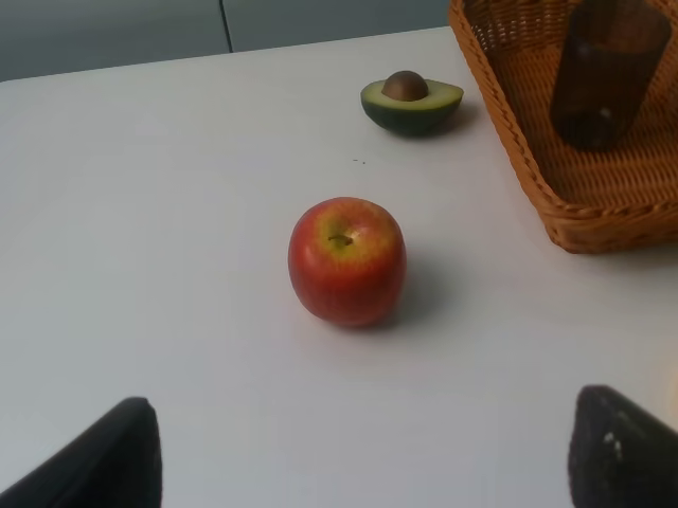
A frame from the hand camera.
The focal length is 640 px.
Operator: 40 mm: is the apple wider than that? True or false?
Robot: True.
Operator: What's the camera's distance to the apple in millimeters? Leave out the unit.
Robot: 390
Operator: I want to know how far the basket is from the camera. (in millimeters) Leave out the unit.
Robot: 437
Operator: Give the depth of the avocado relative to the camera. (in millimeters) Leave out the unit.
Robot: 527
